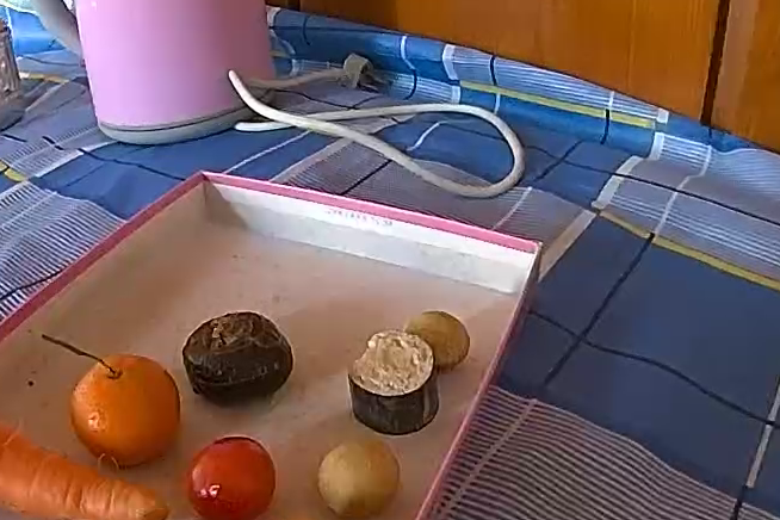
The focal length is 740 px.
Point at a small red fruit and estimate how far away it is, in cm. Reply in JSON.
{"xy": [230, 481], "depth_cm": 22.7}
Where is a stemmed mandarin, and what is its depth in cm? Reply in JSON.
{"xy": [125, 408], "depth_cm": 24.3}
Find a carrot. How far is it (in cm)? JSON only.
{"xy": [16, 464], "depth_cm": 22.0}
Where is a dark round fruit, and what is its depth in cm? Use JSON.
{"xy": [236, 357], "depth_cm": 27.4}
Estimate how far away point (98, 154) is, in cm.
49.0
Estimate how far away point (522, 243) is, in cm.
32.6
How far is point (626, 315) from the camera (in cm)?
34.3
